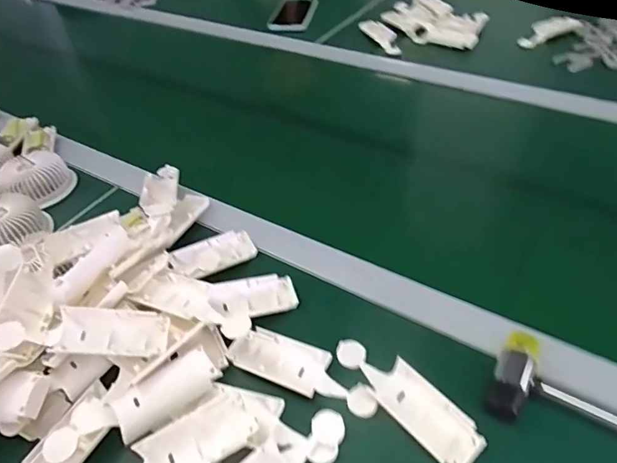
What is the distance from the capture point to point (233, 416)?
354 mm

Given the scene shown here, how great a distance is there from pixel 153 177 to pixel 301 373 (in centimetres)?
33.4

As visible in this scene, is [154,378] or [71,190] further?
[71,190]

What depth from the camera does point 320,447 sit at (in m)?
0.35

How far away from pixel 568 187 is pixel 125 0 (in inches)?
40.63

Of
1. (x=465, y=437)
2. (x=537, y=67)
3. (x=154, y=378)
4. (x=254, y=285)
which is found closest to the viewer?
(x=465, y=437)

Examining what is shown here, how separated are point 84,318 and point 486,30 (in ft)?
2.74

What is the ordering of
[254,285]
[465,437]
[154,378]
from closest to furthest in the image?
[465,437]
[154,378]
[254,285]

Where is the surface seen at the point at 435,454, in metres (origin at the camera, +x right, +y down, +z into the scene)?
(0.093, 0.163, 0.338)

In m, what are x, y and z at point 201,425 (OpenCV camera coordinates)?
(-0.080, 0.146, 0.352)

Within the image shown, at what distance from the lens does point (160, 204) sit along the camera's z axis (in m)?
0.53

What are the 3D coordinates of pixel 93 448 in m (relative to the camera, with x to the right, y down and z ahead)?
(-0.165, 0.167, 0.362)

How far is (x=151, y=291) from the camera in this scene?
43.9 cm

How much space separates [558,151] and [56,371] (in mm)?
775

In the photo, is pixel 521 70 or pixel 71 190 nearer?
pixel 71 190

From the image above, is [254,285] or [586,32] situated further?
[586,32]

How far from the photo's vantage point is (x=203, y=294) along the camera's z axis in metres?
0.42

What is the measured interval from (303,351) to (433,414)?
118 millimetres

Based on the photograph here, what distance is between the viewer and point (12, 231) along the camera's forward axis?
523 millimetres

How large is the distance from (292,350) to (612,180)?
1.965ft

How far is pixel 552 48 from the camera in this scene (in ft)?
2.65

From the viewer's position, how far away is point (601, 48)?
0.78 meters

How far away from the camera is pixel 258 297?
1.481ft
